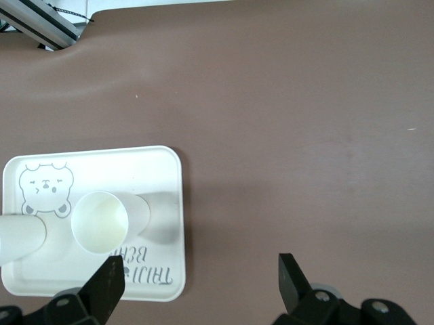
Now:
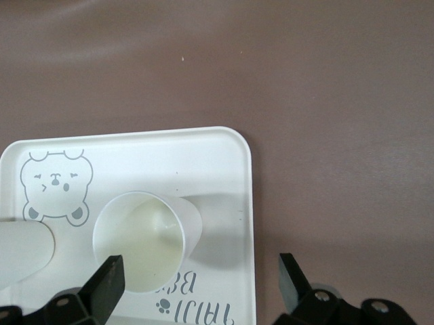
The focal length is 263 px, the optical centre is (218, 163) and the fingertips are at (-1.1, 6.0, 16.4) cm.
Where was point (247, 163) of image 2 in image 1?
[178, 171]
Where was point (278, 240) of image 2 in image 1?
[201, 223]
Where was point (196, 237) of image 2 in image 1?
[143, 221]
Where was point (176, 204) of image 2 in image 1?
[128, 200]
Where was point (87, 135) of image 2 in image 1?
[69, 152]
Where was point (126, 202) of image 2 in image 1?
[93, 199]
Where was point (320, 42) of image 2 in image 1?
[229, 86]
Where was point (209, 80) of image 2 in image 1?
[154, 112]
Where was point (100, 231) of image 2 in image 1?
[76, 221]
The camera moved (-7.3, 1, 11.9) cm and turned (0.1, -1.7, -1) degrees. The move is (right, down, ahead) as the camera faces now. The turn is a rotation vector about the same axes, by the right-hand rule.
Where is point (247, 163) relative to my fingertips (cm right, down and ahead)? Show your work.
Match in image 1: (178, 171)
Lens distortion: small
Corrected for the turn = (178, 171) rotated by (-0.1, 1.7, 1) degrees = (186, 171)
Parallax in x = 186 − 247 = -61 px
Pixels from centre = 186 − 218 = -32 px
Depth = (focal length × move right − pixels from centre × move ahead) / parallax = (263 × (-7.3) − (-32) × 11.9) / (-61) = (-1919.9 − (-380.8)) / (-61) = -1539.1 / (-61) = 25.2 cm
Right of the camera = (x − centre x) × depth / focal length = (247 − 218) × 25.2 / 263 = 2.8 cm
Down from the camera = (y − centre y) × depth / focal length = (163 − 163) × 25.2 / 263 = 0.0 cm
From the fingertips = (right, down, depth) − fingertips = (2.8, 0.0, 25.2) − (-1.1, 6.0, 16.4) = (3.9, -6.0, 8.8) cm
If I closed now, would that point be between the fingertips? no
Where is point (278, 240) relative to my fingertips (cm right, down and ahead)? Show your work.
Match in image 1: (201, 223)
Lens distortion: small
Corrected for the turn = (201, 223) rotated by (-0.1, 1.7, 1) degrees = (208, 223)
Parallax in x = 208 − 278 = -70 px
Pixels from centre = 208 − 218 = -10 px
Depth = (focal length × move right − pixels from centre × move ahead) / parallax = (263 × (-7.3) − (-10) × 11.9) / (-70) = (-1919.9 − (-119)) / (-70) = -1800.9 / (-70) = 25.7 cm
Right of the camera = (x − centre x) × depth / focal length = (278 − 218) × 25.7 / 263 = 5.9 cm
Down from the camera = (y − centre y) × depth / focal length = (240 − 163) × 25.7 / 263 = 7.5 cm
From the fingertips = (right, down, depth) − fingertips = (5.9, 7.5, 25.7) − (-1.1, 6.0, 16.4) = (7.0, 1.5, 9.3) cm
If I closed now, would that point be between the fingertips? no
